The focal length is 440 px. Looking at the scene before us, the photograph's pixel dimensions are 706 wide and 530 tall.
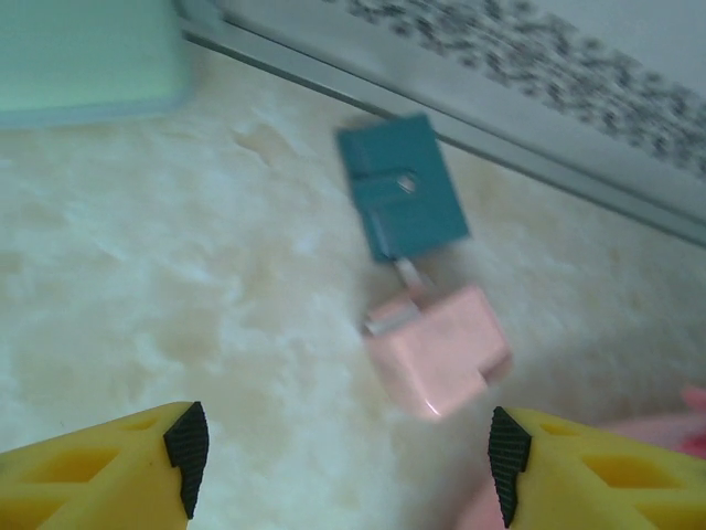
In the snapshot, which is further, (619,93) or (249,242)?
(619,93)

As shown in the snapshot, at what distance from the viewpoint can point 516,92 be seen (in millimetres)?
355

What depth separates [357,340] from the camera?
1.018 ft

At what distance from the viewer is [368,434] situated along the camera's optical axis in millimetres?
301

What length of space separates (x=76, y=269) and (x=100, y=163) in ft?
0.226

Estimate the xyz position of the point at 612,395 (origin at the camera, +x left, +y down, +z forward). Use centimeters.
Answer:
(-23.7, 11.3, 38.2)

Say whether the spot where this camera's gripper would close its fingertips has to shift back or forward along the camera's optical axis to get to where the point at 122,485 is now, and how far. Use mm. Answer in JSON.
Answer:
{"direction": "back", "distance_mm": 33}

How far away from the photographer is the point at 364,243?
324 mm

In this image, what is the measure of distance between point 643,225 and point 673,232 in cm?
4.6

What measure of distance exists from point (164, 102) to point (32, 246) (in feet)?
0.383

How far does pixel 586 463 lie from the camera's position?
69mm

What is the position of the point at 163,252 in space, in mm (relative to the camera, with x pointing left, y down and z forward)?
(116, -10, 276)

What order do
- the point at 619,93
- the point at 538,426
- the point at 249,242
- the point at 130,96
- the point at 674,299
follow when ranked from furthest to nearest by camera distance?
the point at 674,299, the point at 619,93, the point at 249,242, the point at 130,96, the point at 538,426

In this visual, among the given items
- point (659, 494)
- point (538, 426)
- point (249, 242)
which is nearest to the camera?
point (659, 494)

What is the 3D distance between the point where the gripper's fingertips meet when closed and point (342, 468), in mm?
222

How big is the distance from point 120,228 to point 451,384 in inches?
8.98

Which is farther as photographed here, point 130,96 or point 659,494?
point 130,96

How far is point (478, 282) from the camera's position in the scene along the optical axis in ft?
1.157

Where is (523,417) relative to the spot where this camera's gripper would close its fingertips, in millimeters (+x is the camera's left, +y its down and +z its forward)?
(-33, -6, -11)

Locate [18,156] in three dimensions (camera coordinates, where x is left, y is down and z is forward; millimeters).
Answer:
(197, -68, 258)

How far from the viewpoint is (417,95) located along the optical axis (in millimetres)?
368

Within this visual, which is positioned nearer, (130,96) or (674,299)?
(130,96)

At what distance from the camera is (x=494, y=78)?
34.6 centimetres

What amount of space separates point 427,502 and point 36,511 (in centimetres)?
30.0

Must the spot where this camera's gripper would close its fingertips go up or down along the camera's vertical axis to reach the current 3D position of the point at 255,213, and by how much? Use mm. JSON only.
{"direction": "up", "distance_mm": 72}

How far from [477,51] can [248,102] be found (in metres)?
0.174

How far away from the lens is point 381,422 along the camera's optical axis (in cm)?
30.6
